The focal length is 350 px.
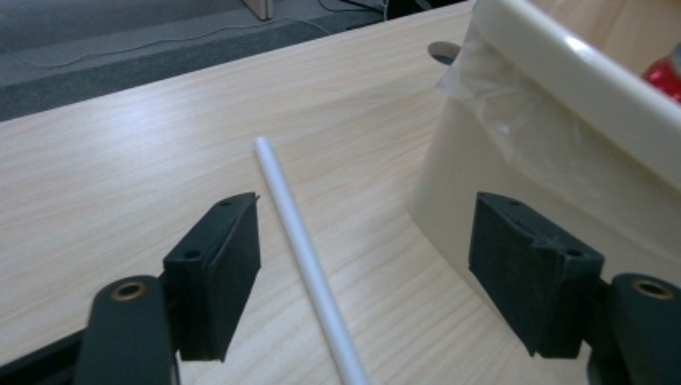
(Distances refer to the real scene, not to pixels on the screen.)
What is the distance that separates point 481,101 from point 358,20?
5.661 feet

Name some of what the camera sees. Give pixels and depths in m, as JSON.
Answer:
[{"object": "worktop", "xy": [121, 161], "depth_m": 0.250}, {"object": "white straw", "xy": [301, 247], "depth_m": 0.222}]

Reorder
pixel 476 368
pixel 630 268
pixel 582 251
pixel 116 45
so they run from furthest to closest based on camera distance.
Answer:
pixel 116 45 → pixel 476 368 → pixel 630 268 → pixel 582 251

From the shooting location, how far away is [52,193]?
22.8 cm

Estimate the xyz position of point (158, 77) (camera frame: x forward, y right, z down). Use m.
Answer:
(1.266, -0.667, -0.421)

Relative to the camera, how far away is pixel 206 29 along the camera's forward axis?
1.482 m

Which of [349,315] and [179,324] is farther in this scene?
[349,315]

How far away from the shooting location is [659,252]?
0.406 ft

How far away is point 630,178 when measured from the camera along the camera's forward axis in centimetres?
11.9

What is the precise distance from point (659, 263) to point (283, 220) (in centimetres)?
18.9

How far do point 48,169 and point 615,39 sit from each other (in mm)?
391

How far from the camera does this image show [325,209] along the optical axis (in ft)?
0.812

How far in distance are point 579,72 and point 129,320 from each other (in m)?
0.143

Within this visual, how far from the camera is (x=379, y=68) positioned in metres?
0.360

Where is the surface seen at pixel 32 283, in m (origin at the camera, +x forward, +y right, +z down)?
(0.194, -0.172, 0.051)

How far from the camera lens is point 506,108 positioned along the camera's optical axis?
0.469 ft

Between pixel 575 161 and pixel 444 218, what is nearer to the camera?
pixel 575 161

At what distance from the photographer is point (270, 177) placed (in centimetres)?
25.3
